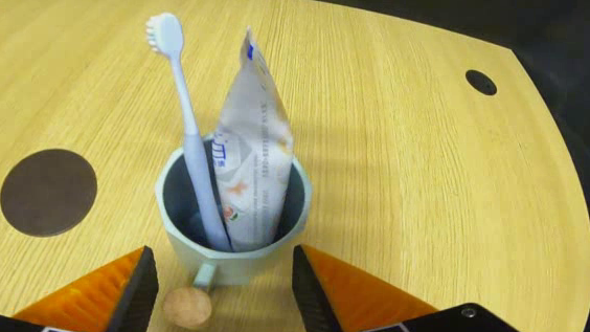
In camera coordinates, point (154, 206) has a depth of 9.2 inches.
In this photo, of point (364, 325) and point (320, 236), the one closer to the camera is point (364, 325).
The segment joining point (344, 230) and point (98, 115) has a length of 9.7 inches.
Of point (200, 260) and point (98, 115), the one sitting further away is point (98, 115).
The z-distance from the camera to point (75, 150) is 9.6 inches.
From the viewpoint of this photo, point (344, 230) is 10.0 inches away.
